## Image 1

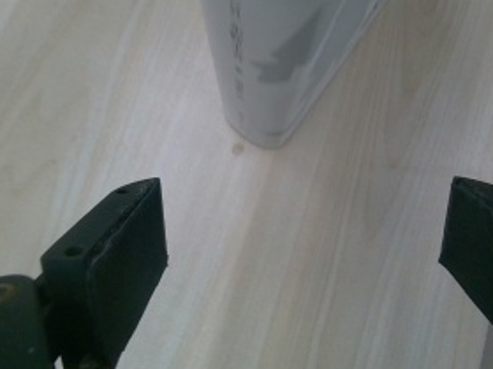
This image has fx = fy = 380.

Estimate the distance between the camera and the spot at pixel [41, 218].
Depth: 19.4 centimetres.
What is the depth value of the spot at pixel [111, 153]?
19.9 centimetres.
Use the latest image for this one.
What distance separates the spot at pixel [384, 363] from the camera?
18.6 centimetres.
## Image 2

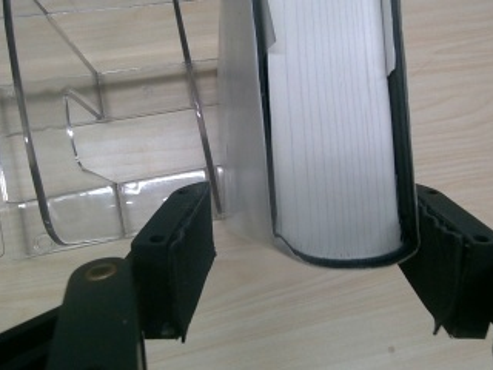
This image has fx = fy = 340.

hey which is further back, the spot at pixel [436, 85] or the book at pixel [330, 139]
The spot at pixel [436, 85], it's more distant.
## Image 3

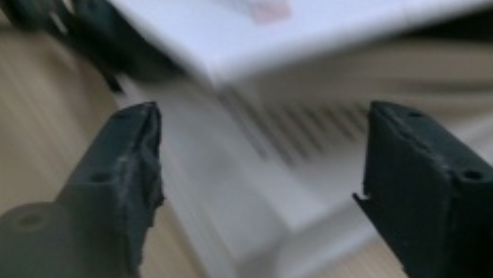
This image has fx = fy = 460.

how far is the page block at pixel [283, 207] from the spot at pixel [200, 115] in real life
Roughly 5.1 centimetres in a straight line.
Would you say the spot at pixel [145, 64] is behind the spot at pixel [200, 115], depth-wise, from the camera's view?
no
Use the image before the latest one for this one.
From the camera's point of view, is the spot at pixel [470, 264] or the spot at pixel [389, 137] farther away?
That's the spot at pixel [389, 137].
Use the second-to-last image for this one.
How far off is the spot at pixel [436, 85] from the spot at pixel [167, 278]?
Estimated: 34.7 centimetres.
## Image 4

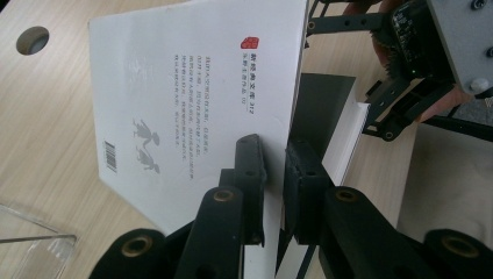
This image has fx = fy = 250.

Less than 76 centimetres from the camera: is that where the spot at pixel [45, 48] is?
yes
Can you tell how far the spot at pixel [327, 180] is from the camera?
That's 7.7 centimetres.
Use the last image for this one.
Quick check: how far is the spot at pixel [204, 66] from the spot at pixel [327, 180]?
My estimate is 9.6 centimetres.
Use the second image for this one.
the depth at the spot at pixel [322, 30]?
I'd say 9.9 centimetres.
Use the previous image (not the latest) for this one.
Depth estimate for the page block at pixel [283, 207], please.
16.8 centimetres, roughly.
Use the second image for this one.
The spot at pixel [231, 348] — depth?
28.4 centimetres.
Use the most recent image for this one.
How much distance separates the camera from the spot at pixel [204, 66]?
About 14.1 centimetres from the camera.
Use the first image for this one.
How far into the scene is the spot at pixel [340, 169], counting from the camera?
About 20.0 centimetres from the camera.
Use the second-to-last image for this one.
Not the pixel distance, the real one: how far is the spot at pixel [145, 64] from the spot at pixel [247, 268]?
approx 7.4 centimetres
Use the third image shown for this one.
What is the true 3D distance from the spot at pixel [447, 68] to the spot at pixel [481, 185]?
Somewhere around 14.7 centimetres.
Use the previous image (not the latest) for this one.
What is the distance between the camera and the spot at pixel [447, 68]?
20.4 centimetres.
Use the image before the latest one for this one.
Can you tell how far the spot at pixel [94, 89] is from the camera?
Depth: 19.3 centimetres.
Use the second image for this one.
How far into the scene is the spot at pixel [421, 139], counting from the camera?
Close to 31.6 centimetres.
